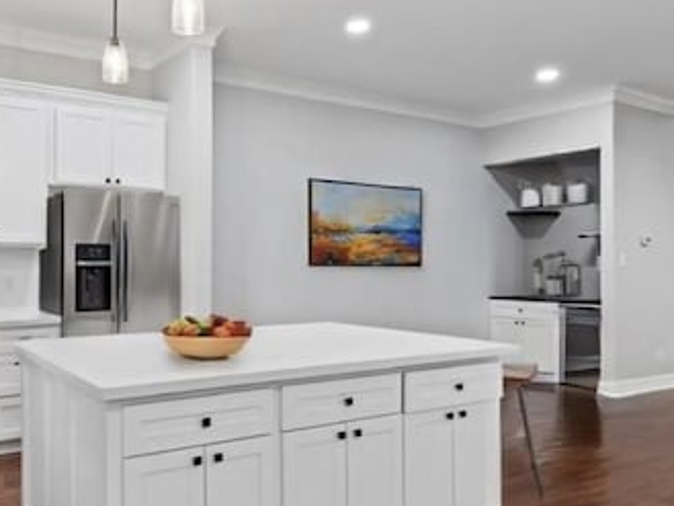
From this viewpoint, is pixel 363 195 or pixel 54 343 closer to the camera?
pixel 54 343

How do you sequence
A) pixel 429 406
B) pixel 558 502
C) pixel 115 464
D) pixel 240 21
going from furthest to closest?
1. pixel 240 21
2. pixel 558 502
3. pixel 429 406
4. pixel 115 464

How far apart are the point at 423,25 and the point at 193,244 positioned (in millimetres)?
2189

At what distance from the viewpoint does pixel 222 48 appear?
505 centimetres

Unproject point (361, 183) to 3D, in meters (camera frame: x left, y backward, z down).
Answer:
(-0.21, -6.67, -0.68)

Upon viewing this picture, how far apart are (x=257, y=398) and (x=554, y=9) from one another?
136 inches

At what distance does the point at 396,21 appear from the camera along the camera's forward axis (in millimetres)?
4706

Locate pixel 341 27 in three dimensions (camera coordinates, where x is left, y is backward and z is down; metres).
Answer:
(-0.01, -4.76, -1.57)

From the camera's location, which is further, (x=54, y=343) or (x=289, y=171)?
(x=289, y=171)

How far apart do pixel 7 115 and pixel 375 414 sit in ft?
9.87

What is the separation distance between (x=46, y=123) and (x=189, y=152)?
987 mm

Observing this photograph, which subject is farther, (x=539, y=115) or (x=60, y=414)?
(x=539, y=115)

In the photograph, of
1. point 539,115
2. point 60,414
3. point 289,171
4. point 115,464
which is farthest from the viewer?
point 539,115

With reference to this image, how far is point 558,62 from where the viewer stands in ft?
19.1

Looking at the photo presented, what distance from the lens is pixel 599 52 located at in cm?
556

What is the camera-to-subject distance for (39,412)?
2.63 metres

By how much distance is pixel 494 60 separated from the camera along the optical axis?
571 cm

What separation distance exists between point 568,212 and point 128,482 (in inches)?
277

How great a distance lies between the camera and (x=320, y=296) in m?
6.31

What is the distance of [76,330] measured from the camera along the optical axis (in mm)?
4226

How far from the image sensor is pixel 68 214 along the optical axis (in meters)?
4.23

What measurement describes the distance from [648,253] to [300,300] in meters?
3.40

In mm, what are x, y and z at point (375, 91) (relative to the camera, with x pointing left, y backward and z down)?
(-345, -6594, -1546)
